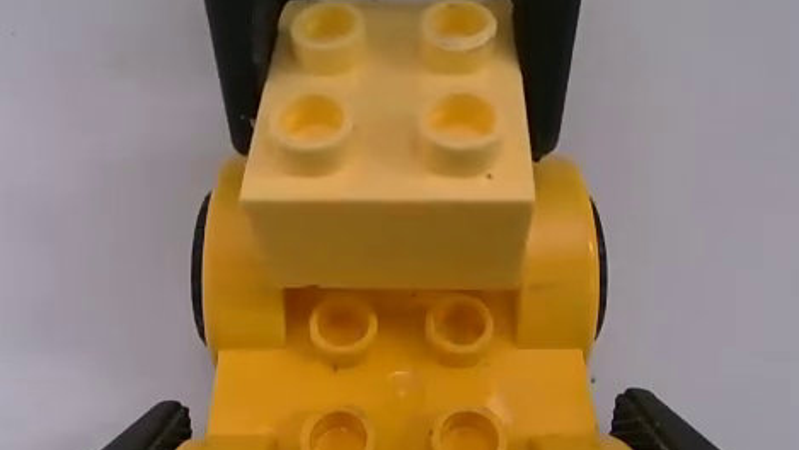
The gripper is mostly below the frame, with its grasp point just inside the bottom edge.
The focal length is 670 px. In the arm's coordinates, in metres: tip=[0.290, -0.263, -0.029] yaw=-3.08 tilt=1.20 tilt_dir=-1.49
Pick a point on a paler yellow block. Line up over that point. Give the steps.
Paler yellow block: at (392, 241)
Spot straight below the gripper: (399, 435)
Error right in the image ≈ 0.001 m
Error up in the image ≈ 0.009 m
Image right, in the arm's axes = (cos(yaw), sin(yaw)) = (cos(-3.08), sin(-3.08)) = (-0.998, -0.062)
Image up, in the arm's axes = (-sin(yaw), cos(yaw)) = (0.062, -0.998)
Move = error right * image right + error up * image up = 0.001 * (-0.998, -0.062) + 0.009 * (0.062, -0.998) = (0.000, -0.009) m
New position = tip + move = (0.290, -0.263) + (0.000, -0.009) = (0.290, -0.272) m
Distance to move = sqrt(0.000^2 + (-0.009)^2) = 0.009 m
Lined up before the move (within 0.02 m)? 0.009 < 0.02, so yes
